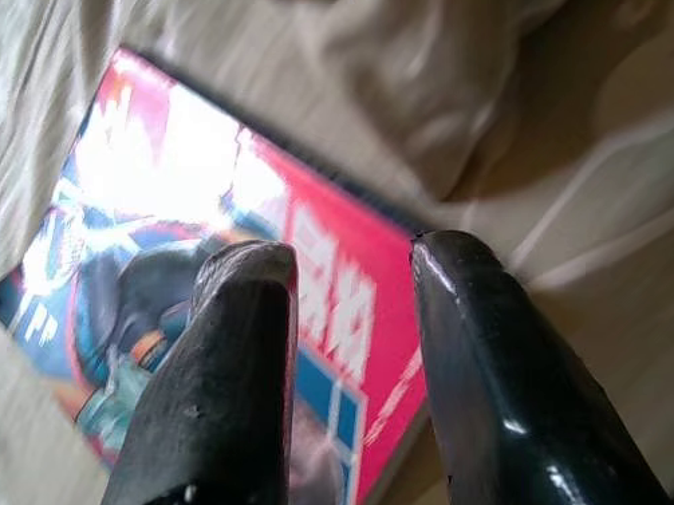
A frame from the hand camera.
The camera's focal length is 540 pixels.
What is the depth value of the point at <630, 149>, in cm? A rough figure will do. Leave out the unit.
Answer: 14
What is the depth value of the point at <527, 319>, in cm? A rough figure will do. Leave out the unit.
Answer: 7
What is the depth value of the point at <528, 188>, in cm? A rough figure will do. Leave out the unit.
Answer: 15
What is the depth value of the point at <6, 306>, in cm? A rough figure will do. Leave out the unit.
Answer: 29
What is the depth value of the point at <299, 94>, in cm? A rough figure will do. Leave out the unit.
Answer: 19
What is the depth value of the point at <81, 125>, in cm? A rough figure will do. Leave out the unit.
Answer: 27
